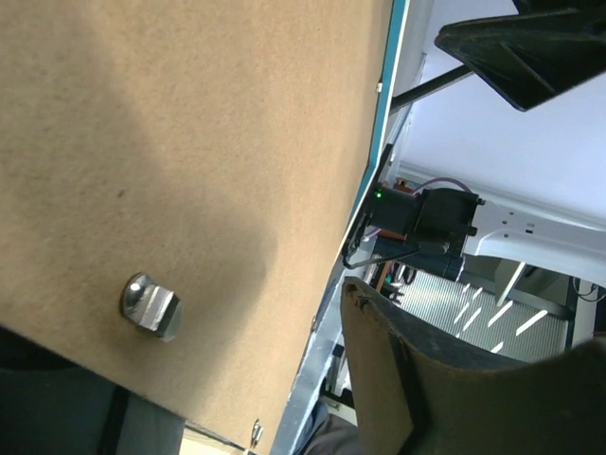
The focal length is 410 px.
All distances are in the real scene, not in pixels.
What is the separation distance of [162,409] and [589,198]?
3.171ft

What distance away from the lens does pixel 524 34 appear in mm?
239

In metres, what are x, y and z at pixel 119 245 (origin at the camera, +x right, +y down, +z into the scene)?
(-0.031, 0.003, 0.067)

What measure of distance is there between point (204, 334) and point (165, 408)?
0.082 ft

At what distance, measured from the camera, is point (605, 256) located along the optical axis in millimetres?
492

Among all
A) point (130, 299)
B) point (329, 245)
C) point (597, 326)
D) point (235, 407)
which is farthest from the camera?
point (597, 326)

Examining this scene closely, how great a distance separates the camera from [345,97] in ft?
0.791

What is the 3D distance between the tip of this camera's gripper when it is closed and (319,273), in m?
0.204

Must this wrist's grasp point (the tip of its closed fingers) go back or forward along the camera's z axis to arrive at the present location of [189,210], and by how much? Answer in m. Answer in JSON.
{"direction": "back", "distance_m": 0.058}

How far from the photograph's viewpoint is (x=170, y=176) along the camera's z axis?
0.258ft

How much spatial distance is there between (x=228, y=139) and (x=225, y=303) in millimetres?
58

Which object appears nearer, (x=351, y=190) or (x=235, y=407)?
(x=235, y=407)

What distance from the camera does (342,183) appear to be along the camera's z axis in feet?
1.071

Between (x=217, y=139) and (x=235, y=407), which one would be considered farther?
(x=235, y=407)

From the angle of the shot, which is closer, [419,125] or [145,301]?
[145,301]

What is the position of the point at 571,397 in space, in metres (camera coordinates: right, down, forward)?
(0.025, 0.016, 0.040)

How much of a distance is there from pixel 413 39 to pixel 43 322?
584mm

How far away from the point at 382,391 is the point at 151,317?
51 millimetres

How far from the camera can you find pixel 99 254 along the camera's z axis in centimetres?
6.2

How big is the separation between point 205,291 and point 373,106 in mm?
303

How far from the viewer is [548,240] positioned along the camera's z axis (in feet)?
1.689

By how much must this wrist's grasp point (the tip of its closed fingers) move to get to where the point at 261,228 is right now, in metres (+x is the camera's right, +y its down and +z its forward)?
(-0.003, -0.018, 0.005)

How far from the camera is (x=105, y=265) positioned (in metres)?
0.064

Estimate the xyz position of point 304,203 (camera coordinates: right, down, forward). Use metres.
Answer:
(0.000, -0.013, 0.216)

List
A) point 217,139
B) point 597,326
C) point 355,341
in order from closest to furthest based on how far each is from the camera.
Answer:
point 217,139 → point 355,341 → point 597,326

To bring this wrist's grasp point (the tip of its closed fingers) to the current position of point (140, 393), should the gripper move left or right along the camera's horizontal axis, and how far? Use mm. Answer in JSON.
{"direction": "left", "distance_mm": 21}

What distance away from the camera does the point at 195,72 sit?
77 millimetres
